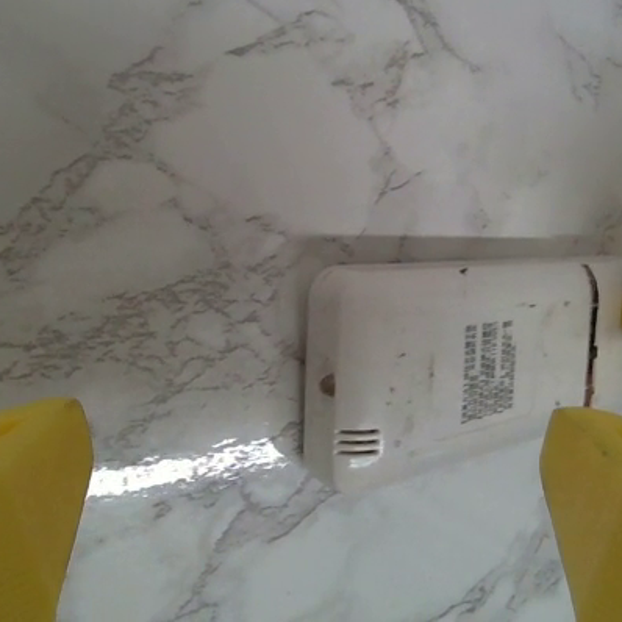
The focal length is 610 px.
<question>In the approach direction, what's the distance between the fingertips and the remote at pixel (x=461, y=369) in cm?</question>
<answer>5.1 cm</answer>
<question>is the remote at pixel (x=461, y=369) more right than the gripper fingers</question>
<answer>yes</answer>
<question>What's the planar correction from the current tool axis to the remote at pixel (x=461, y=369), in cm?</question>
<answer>right by 3.6 cm, down by 3.1 cm</answer>
